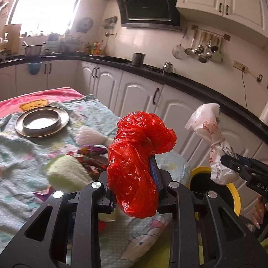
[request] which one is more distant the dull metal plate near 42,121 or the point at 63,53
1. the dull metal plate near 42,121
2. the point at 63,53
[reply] 2. the point at 63,53
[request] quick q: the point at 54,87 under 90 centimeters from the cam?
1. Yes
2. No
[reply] 2. No
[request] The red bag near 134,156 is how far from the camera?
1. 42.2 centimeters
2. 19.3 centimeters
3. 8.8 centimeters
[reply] 3. 8.8 centimeters
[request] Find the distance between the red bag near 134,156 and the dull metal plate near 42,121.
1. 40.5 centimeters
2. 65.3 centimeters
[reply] 1. 40.5 centimeters
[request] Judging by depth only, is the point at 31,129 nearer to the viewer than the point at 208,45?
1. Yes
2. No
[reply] 1. Yes
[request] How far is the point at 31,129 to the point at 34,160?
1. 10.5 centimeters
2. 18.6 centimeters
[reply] 1. 10.5 centimeters
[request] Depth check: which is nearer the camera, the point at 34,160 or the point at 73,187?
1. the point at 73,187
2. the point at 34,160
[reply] 1. the point at 73,187
